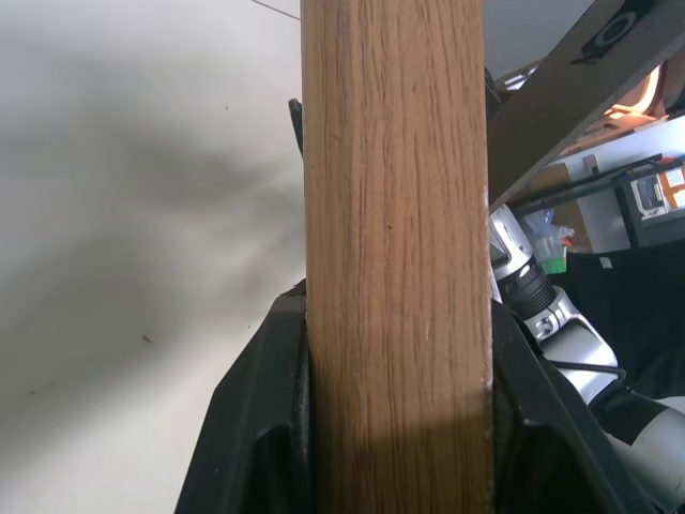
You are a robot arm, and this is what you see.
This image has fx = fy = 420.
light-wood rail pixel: [396, 257]
